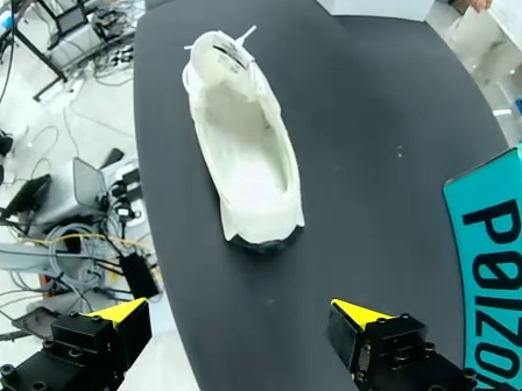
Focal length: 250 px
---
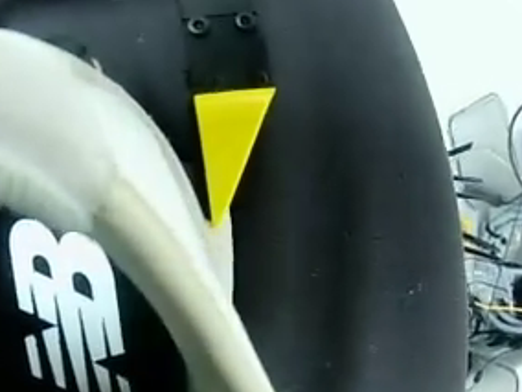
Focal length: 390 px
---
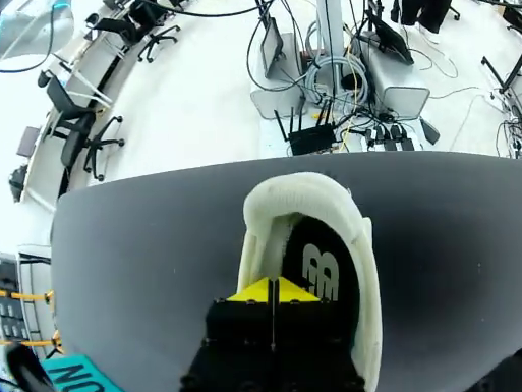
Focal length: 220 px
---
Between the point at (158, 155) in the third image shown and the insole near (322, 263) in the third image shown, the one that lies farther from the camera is the point at (158, 155) in the third image shown.
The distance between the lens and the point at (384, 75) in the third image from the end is 34.9 cm.
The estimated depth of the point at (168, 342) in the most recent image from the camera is 20.0 cm.
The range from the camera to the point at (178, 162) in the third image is 129.8 cm.
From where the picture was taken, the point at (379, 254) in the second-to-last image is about 14.0 cm away.
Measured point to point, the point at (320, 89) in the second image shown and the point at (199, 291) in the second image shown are 11.1 cm apart.
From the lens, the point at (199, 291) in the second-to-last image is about 5.7 cm away.
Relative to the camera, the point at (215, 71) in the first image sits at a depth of 20.3 cm.
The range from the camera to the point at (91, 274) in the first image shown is 83.6 cm.
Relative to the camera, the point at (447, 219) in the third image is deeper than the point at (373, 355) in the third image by 7.2 cm.
